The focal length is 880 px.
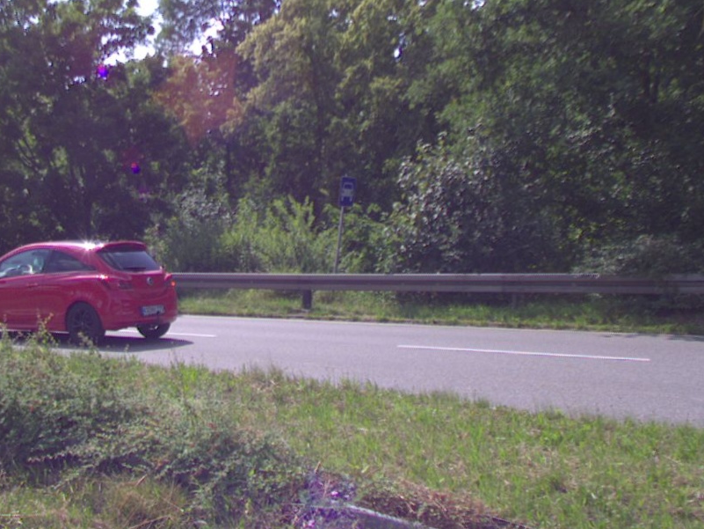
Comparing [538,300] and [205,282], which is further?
[538,300]

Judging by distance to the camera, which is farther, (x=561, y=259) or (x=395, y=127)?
(x=395, y=127)

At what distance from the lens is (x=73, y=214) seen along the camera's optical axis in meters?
24.7

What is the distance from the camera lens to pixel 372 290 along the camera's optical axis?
16.8 metres

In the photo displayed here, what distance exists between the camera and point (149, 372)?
27.3ft

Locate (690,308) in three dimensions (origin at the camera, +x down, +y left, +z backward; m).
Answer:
(0.64, -4.94, -14.62)

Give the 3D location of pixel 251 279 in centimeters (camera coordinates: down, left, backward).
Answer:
(30, 206, -1805)

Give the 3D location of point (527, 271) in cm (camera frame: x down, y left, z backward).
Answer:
(11, -302, -1671)

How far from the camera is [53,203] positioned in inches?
987

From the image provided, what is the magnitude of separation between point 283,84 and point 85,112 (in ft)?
60.5

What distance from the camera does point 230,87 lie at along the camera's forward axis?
5316cm

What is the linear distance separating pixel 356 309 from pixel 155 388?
986cm

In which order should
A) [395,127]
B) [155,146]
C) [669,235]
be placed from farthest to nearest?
[395,127] → [155,146] → [669,235]

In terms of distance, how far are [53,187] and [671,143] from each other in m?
16.3

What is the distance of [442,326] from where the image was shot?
15.7 meters

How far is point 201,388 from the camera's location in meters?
7.29

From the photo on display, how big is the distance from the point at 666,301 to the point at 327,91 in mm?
26875

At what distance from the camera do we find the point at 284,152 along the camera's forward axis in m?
41.0

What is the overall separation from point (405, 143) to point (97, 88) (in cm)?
1650

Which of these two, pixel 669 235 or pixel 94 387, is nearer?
pixel 94 387

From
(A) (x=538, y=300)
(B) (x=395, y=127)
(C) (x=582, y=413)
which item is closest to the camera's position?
(C) (x=582, y=413)

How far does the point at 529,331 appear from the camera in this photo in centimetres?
1482

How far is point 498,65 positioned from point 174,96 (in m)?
12.1
